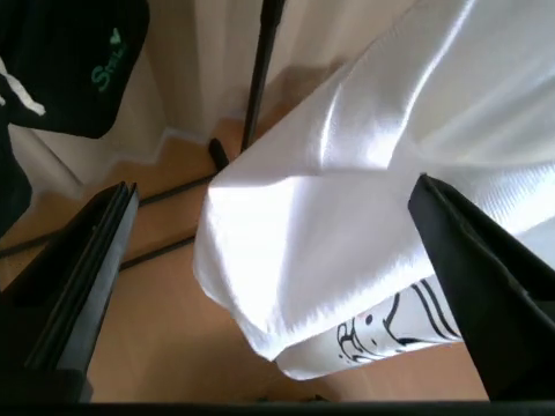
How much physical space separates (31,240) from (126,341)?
1.351ft

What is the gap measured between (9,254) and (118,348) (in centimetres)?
42.1

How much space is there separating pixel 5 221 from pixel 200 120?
2.420 feet

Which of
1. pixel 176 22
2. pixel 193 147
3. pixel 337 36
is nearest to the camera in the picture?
pixel 176 22

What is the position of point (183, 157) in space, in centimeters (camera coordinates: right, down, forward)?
(-31.5, -16.7, 122.6)

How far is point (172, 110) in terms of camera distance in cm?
108.6

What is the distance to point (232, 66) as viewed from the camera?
3.103ft

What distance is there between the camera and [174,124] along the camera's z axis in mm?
1151

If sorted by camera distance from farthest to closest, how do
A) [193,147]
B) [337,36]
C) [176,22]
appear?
[193,147]
[337,36]
[176,22]

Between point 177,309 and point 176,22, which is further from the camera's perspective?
point 177,309

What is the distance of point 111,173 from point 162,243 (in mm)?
289

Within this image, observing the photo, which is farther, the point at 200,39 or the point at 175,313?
the point at 175,313

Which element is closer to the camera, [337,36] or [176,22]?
[176,22]

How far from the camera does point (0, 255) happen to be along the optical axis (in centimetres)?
100.6

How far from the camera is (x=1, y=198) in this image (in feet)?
1.36

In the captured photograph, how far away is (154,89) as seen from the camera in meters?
0.98

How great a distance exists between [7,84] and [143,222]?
2.726 feet

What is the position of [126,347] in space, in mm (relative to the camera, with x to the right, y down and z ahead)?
(-424, 392, 1016)

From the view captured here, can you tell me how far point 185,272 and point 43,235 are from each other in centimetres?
43.9

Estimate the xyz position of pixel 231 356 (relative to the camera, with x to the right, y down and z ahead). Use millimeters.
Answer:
(-130, 421, 1049)

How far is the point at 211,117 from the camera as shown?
111.4 centimetres

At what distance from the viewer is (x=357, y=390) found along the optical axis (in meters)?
1.06

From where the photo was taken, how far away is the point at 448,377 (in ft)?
3.64
